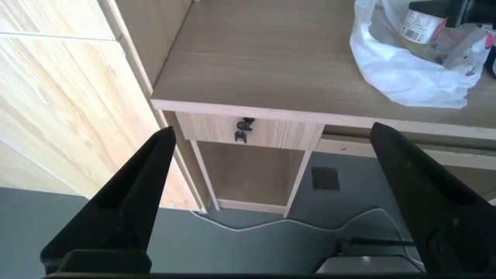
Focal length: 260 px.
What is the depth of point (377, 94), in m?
0.46
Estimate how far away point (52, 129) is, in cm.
59.8
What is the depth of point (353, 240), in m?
0.98
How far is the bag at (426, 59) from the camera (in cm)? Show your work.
True span ≈ 21.7 cm
Edges: (352, 32), (478, 79)
Span in pixels = √((478 - 352)² + (79 - 32)²) = 134 px
Depth = focal length × true span / span in pixels = 260 × 21.7 / 134 = 42.1 cm
